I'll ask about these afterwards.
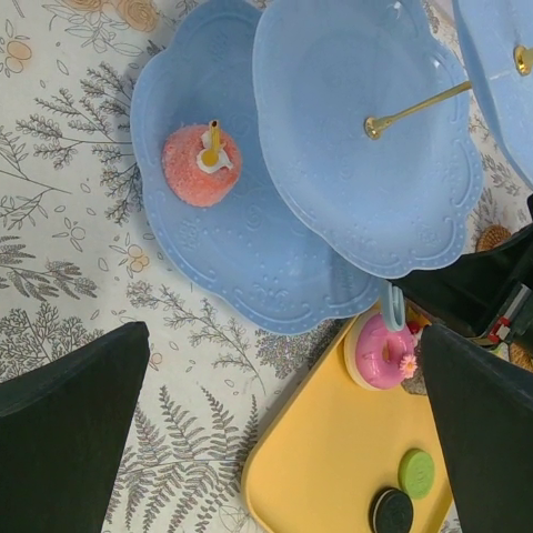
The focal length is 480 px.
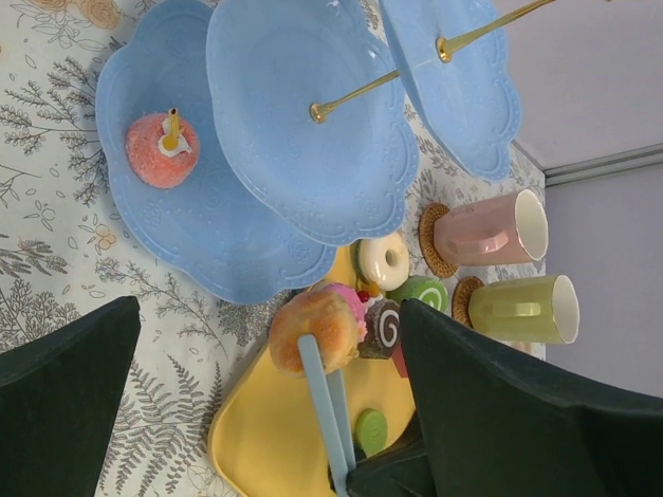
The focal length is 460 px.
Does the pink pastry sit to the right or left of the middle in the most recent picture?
left
